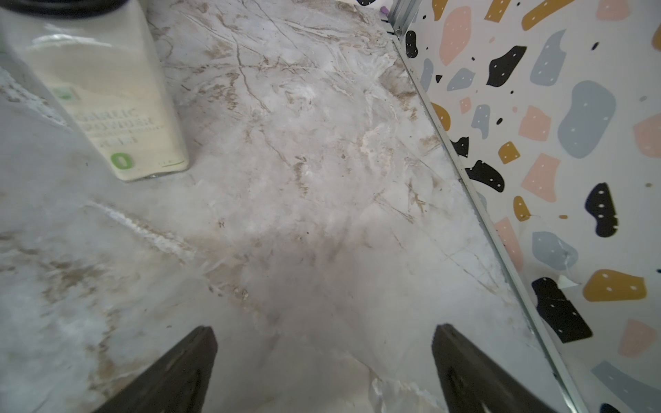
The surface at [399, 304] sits 17 cm from the camera.
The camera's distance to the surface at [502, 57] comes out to 27 cm.
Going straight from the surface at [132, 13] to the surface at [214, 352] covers 13 cm.
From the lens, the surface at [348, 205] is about 19 cm away.
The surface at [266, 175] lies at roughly 18 cm from the camera.
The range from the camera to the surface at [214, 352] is 10 cm.
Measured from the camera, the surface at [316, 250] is 17 cm away.
